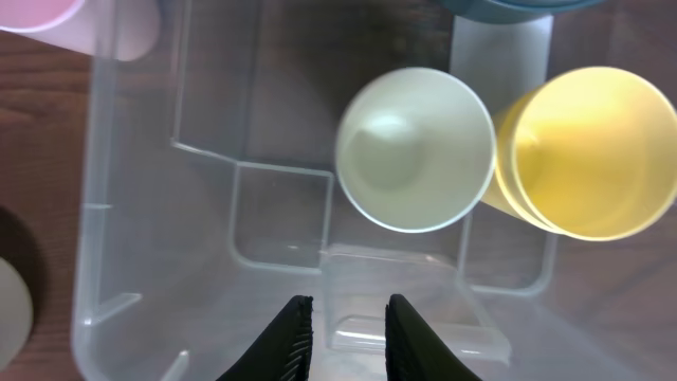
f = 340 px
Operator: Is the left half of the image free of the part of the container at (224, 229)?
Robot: no
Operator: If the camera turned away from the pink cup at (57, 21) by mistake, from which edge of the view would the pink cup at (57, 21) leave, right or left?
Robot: left
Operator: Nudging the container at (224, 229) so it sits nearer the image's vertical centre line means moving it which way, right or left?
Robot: right
